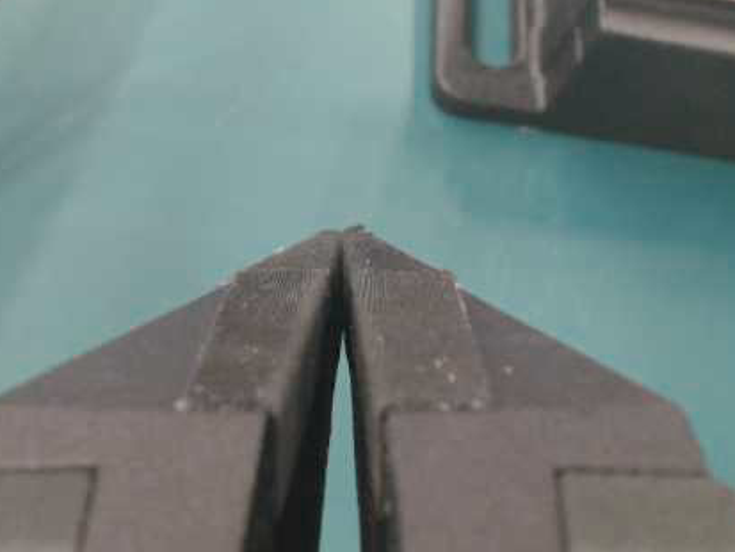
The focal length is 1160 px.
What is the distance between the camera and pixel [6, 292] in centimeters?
30.0 cm

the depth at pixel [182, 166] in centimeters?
32.9 cm

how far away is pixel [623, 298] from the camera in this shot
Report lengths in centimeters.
32.3 cm

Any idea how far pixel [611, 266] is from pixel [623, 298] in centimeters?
1.0 cm

